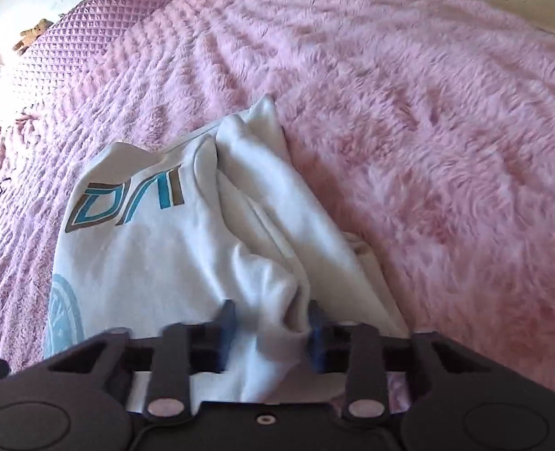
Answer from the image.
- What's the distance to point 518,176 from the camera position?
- 13.5 cm
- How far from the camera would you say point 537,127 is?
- 14.0 cm
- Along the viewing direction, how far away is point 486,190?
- 14.2 cm
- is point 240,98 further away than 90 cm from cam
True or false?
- false
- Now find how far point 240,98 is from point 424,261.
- 30.9 cm
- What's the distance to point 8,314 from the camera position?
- 33.2 cm
